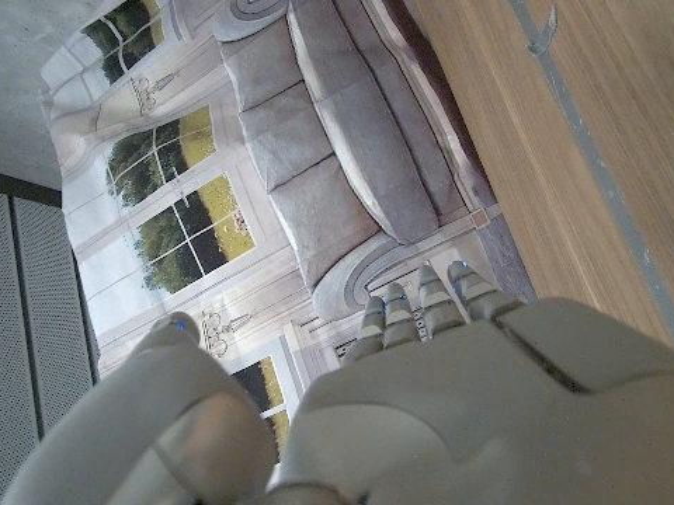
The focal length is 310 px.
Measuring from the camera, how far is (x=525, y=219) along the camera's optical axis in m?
0.411

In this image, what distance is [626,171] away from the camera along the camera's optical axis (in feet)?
0.695

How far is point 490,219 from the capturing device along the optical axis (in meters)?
0.500

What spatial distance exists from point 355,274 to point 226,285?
26.3cm

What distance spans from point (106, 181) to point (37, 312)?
2.549ft

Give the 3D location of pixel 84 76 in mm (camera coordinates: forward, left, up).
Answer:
(816, 608, 390)

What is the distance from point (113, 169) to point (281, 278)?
451 millimetres

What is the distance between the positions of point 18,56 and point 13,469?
1102 millimetres

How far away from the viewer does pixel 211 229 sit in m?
0.630

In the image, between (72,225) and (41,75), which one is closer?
(72,225)

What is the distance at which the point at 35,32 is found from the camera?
34.44 inches

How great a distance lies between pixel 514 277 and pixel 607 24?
35.2 centimetres

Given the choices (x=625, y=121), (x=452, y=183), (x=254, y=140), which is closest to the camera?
(x=625, y=121)

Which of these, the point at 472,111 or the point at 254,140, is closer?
the point at 472,111

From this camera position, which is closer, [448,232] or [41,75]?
[448,232]

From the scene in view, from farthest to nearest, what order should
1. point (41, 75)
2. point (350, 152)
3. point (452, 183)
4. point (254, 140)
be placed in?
point (41, 75), point (254, 140), point (350, 152), point (452, 183)

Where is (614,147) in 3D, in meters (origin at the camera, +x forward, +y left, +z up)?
(0.217, -0.202, 0.070)

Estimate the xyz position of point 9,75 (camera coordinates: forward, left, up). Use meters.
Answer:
(0.946, 0.903, 0.449)

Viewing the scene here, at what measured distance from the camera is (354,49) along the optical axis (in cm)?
63.3

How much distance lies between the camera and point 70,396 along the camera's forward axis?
1.152 metres

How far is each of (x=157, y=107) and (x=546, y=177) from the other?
2.625 ft

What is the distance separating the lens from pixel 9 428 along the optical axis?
3.328 ft

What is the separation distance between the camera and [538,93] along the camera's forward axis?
0.291m
